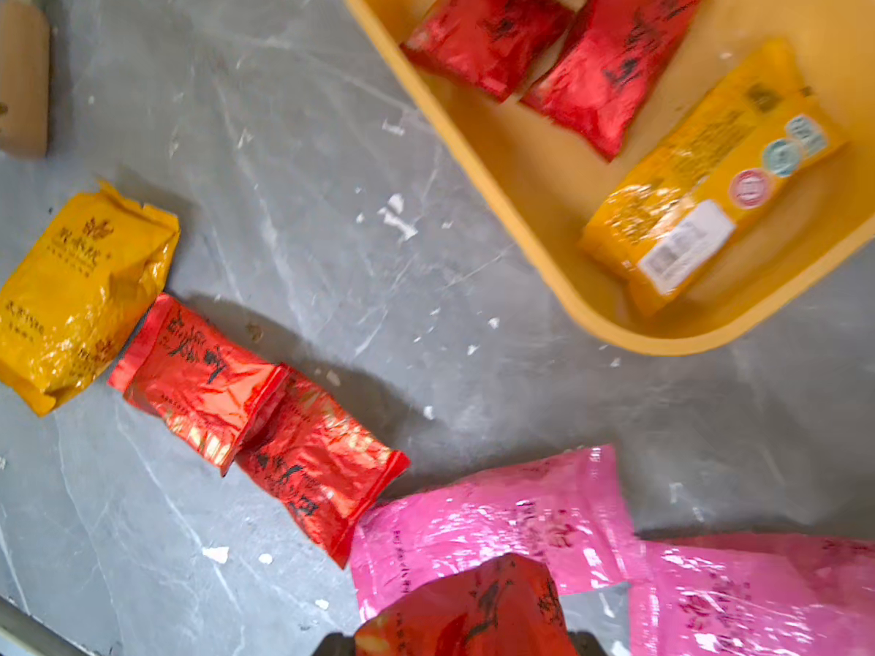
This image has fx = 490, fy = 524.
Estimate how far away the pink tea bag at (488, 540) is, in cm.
22.8
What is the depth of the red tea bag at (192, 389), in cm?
22.7
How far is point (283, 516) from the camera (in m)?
0.263
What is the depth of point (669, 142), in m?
0.221
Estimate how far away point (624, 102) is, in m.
0.231
